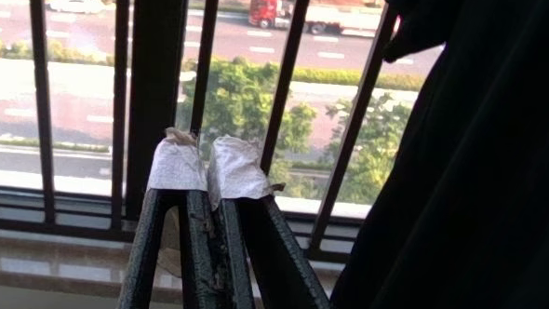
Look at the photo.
For pixel (258, 138) versus pixel (527, 22), closer to the camera is pixel (527, 22).
Pixel (127, 193) and pixel (527, 22) sit about 31 inches from each other.
The distance from the camera to pixel (90, 246) comes out to 44 inches.
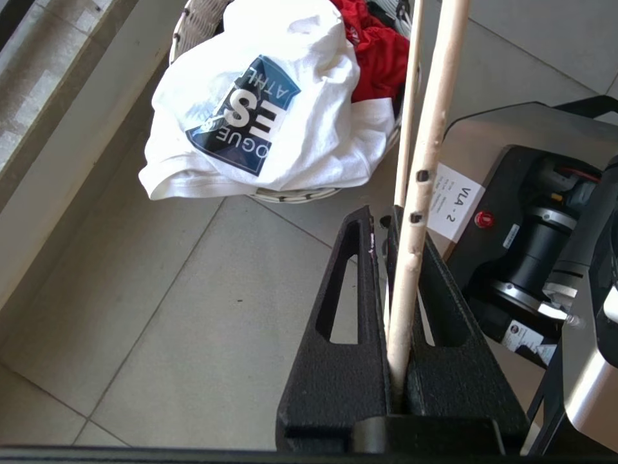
For the garment at (259, 109) versus pixel (497, 30), closer to the camera is the garment at (259, 109).
Pixel (182, 73) and pixel (248, 223) sit about 16 inches from each other.
The distance from the camera to pixel (361, 102) comes out to 22 inches.
